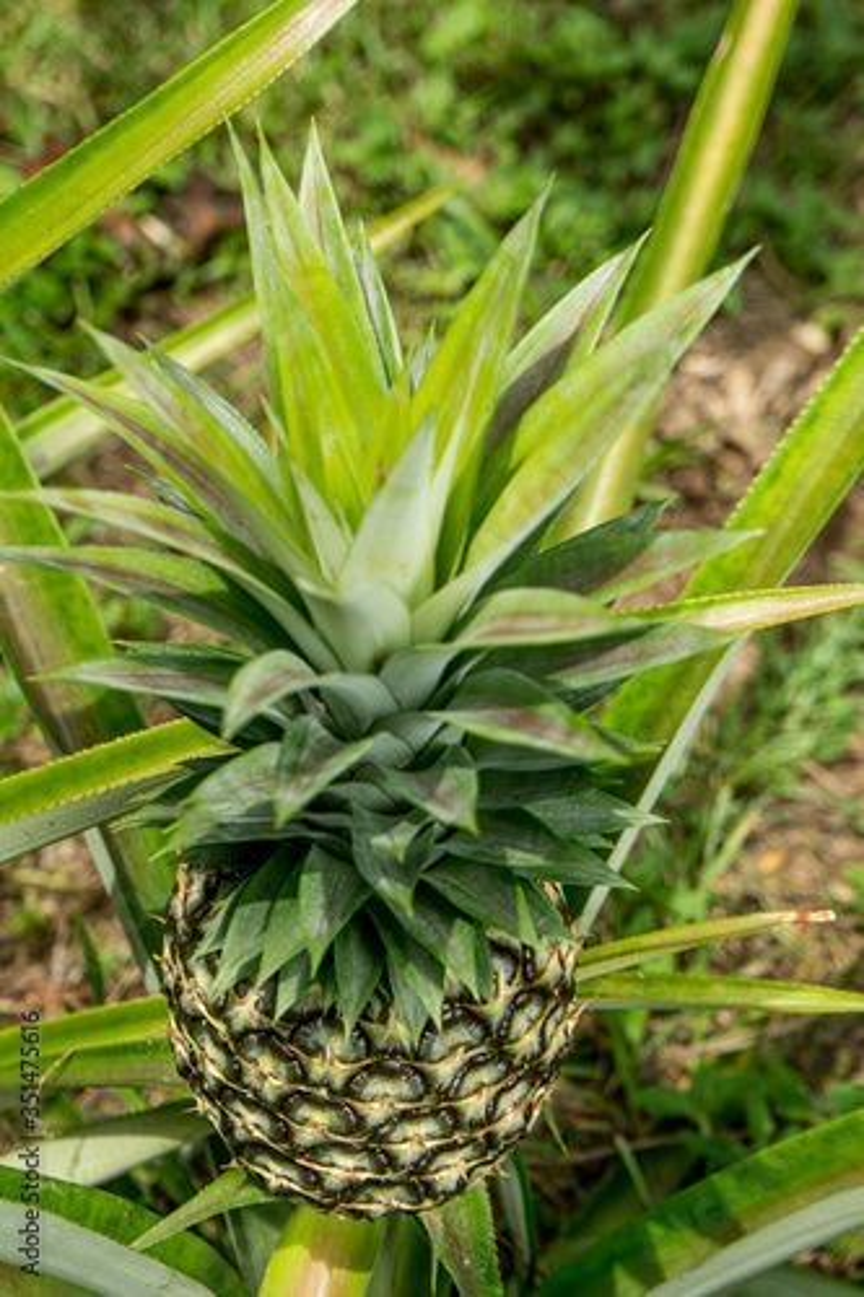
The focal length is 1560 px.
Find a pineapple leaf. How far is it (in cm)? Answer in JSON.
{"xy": [302, 369], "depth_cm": 39.6}
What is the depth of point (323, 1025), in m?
0.45
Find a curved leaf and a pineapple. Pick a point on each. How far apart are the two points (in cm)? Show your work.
Curved leaf: at (686, 940), depth ≈ 48.0 cm
Pineapple: at (387, 699), depth ≈ 42.4 cm
Difference across the image ≈ 11.8 cm
Depth difference = 48.0 − 42.4 = 5.6 cm
Total distance = √(difference across the image² + depth difference²) = √(11.8² + 5.6²) = 13.1 cm
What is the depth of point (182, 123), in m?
0.51
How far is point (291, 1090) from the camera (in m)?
0.46
